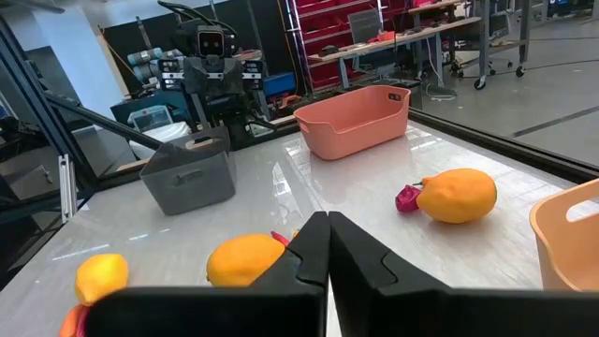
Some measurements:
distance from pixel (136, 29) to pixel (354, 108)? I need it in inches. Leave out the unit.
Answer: 132.6
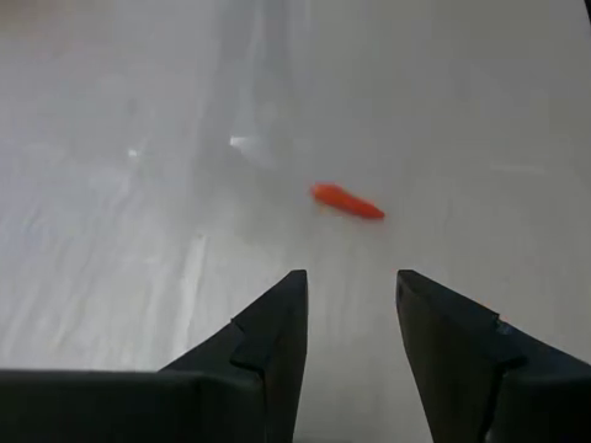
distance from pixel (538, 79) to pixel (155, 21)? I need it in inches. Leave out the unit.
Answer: 14.0
